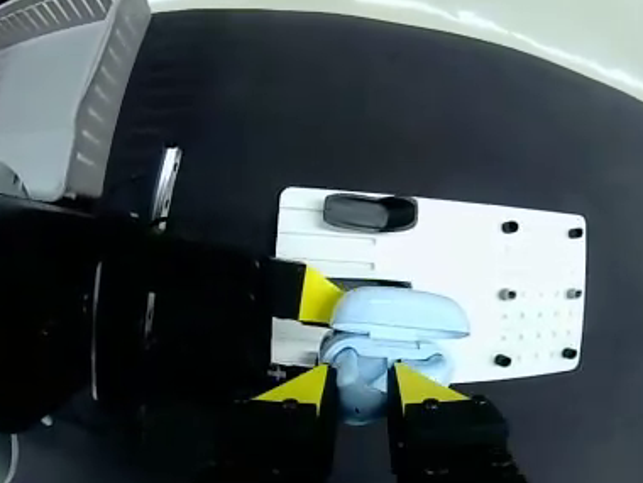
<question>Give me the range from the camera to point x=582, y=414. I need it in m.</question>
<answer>Looks like 0.273 metres.</answer>
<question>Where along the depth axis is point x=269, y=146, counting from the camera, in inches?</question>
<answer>That's 11.4 inches.</answer>
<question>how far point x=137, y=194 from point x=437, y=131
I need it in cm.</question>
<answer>Roughly 27.0 centimetres.</answer>
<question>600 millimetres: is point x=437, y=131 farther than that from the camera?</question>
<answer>No</answer>
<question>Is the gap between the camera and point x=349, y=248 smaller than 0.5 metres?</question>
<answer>Yes</answer>
